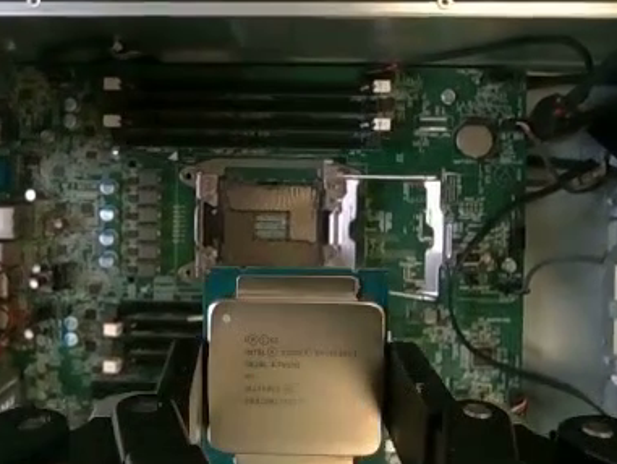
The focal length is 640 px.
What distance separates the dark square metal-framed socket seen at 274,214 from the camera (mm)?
360

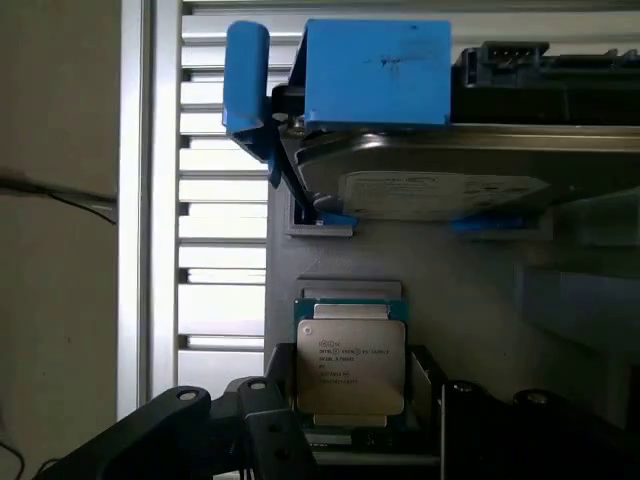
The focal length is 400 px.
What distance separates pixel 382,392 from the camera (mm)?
142

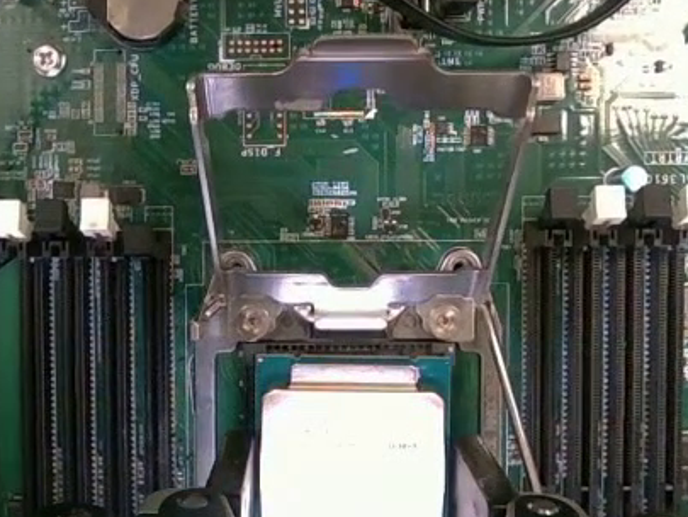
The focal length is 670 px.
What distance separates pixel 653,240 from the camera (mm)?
156

